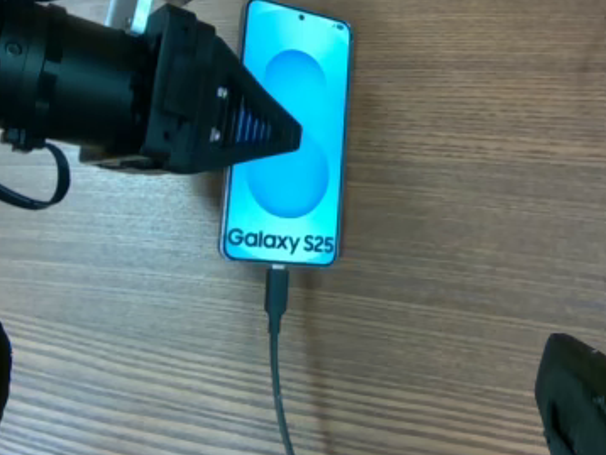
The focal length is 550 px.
Question: How much further along its pointing direction must the tool tip go to reach the level of the phone at (x=285, y=186) in mm?
Answer: 184 mm.

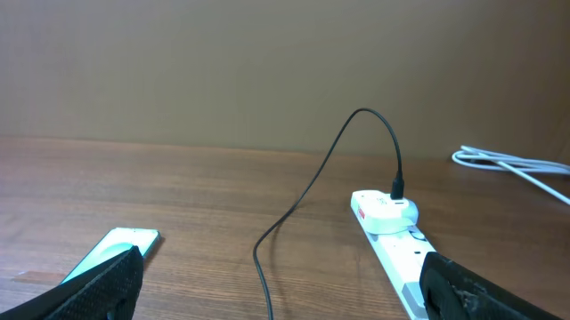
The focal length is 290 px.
Question: How much further along its pointing direction must the tool tip go to reach the level of the phone at (x=121, y=238) in mm?
Answer: 215 mm.

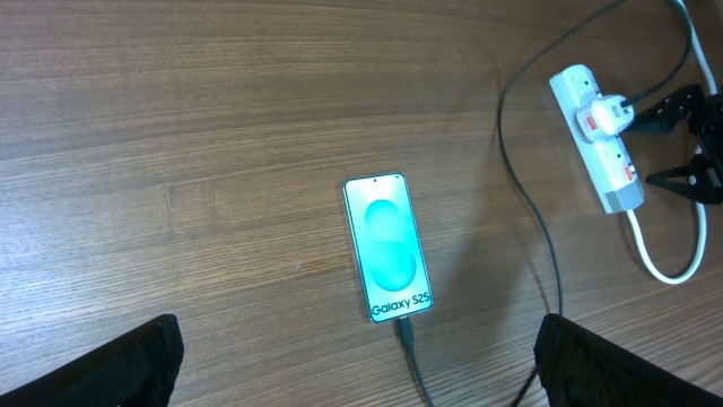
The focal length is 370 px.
Question: How much further along its pointing direction must the tool tip go to reach the level of the phone at (x=388, y=243) in mm?
Answer: 251 mm.

